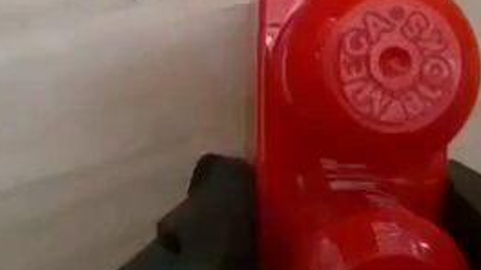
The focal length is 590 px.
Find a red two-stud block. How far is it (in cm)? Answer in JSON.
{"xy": [365, 50], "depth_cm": 7.7}
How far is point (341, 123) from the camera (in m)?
0.08
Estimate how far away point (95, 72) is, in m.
0.10
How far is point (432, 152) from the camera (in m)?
0.08
